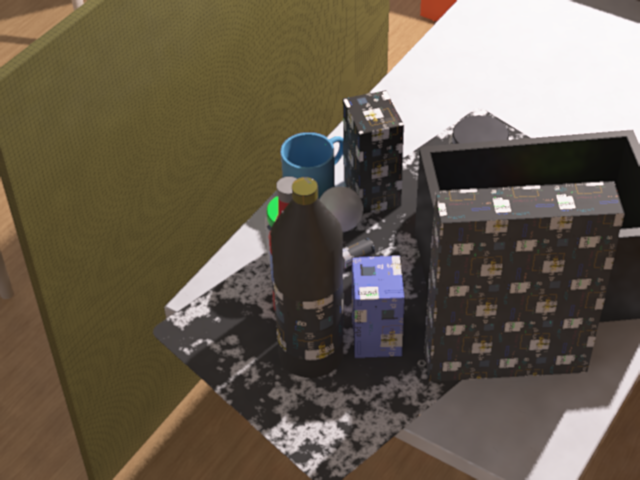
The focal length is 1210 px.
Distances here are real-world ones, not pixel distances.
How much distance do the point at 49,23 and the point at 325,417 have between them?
2092 mm

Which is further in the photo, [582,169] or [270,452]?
[270,452]

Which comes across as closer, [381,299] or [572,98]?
[381,299]

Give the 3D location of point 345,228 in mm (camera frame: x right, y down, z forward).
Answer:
(37, -17, 1758)

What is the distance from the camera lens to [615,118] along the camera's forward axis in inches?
76.92

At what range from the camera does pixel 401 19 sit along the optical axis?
330.8 centimetres

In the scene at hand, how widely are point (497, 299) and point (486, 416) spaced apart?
17.3 centimetres

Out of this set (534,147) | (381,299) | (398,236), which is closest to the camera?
(381,299)

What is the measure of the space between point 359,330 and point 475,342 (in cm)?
15.3

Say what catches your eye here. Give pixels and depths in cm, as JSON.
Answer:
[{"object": "bottle", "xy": [308, 284], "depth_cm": 146.7}]

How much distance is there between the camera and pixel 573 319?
151.7 centimetres

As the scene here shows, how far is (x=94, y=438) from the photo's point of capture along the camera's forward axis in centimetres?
218.8

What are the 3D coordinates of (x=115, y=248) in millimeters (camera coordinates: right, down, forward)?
(-339, 14, 1999)

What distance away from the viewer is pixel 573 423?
154.7 cm

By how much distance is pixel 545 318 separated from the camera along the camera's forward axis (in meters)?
1.512

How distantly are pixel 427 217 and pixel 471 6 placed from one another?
0.669 meters

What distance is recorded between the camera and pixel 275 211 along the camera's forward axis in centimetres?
167.5

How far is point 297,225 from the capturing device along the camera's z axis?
1423 millimetres
